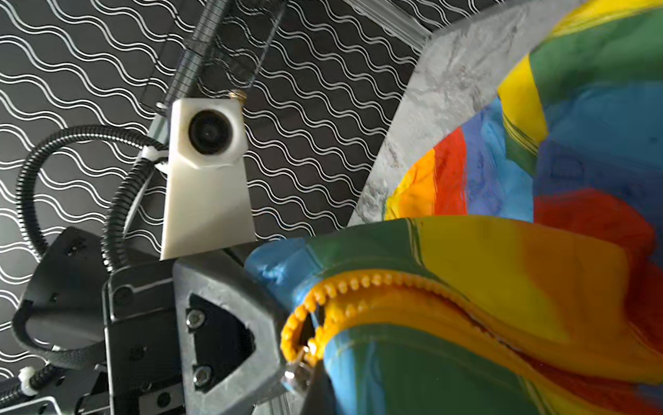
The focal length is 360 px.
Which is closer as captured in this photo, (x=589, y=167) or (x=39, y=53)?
(x=589, y=167)

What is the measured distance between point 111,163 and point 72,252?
0.464 m

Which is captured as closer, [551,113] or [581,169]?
[581,169]

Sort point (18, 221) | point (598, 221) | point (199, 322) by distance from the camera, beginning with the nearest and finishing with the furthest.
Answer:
point (199, 322) < point (598, 221) < point (18, 221)

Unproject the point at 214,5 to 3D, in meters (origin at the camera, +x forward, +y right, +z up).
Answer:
(0.599, -0.205, 0.332)

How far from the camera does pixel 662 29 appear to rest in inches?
8.80

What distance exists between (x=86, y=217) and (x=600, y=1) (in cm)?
74.9

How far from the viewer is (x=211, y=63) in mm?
646

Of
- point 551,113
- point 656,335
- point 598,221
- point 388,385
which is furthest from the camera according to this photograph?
point 551,113

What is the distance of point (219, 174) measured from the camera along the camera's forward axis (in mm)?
188

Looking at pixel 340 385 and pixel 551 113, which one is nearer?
pixel 340 385

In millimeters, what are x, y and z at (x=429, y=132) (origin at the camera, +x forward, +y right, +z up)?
(564, 159, 114)

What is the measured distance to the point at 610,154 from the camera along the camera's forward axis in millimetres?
258

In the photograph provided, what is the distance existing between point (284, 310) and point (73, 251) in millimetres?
185

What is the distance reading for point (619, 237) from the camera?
23.3 cm

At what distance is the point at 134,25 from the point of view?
596 millimetres

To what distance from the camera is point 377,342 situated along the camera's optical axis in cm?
8.7

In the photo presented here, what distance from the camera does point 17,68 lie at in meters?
0.559

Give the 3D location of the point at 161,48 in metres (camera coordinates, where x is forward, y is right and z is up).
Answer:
(0.614, -0.299, 0.263)

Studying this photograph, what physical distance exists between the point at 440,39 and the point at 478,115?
268 millimetres

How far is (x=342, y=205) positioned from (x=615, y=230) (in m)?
0.570

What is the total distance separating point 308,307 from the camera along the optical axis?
107 millimetres

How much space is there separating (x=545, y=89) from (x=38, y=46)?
721 millimetres
